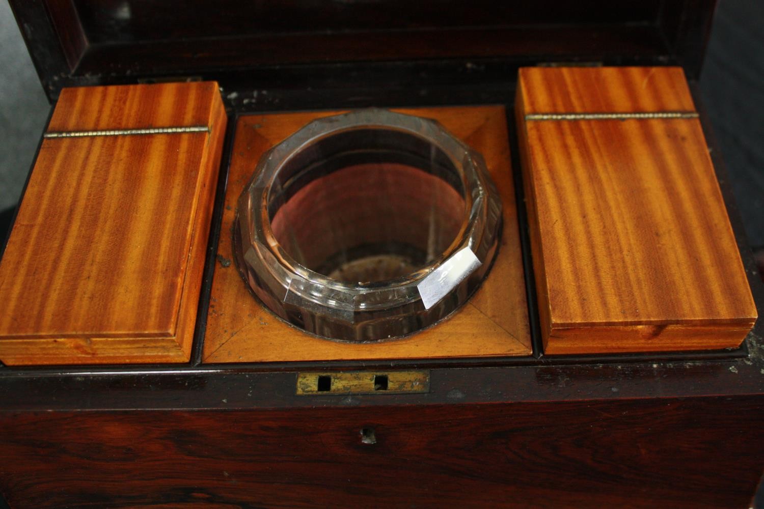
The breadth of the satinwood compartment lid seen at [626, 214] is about 8.0 centimetres.
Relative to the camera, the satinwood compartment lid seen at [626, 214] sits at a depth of 54.5 centimetres.
